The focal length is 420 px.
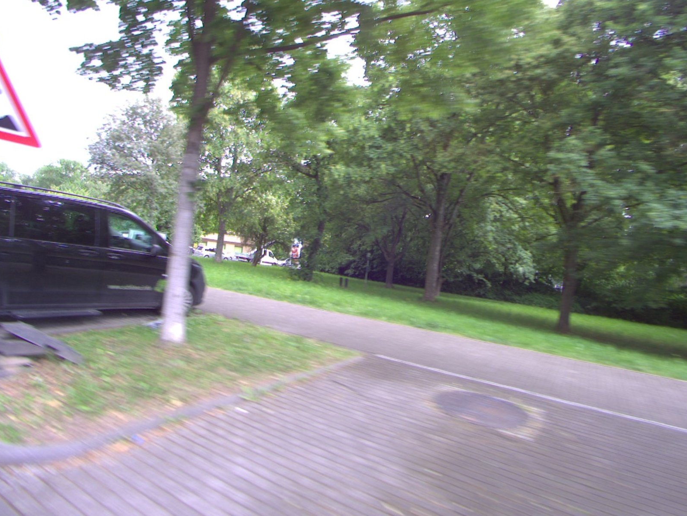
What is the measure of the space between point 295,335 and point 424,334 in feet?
9.63

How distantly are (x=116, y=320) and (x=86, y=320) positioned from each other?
44 cm

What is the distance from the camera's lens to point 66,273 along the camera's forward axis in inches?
233

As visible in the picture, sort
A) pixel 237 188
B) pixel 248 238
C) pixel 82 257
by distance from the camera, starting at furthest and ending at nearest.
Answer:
1. pixel 248 238
2. pixel 237 188
3. pixel 82 257

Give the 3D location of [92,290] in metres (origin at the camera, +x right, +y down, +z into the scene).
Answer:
(-3.83, 0.48, 6.30)

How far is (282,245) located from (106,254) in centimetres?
3395

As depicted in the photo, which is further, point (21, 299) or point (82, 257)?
point (82, 257)

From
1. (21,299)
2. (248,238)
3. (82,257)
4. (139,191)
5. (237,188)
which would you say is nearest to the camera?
(21,299)

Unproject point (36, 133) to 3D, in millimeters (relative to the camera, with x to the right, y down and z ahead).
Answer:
(-2943, -1150, 3978)

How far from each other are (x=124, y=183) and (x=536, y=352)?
2063 centimetres

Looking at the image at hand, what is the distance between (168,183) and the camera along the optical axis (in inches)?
827

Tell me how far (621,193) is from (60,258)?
1064 cm

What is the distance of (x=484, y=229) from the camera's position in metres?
24.2

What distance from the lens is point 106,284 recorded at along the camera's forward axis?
21.0ft

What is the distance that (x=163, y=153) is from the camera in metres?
20.5

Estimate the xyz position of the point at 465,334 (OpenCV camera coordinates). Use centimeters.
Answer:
(262, 159, 926)

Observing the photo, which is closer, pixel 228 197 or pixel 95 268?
pixel 95 268

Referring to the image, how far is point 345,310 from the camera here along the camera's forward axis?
10.7m

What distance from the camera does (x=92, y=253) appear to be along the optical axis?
245 inches

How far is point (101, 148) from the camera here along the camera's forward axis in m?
19.7

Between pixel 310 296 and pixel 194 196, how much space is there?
7.43m

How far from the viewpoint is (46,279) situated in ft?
18.7
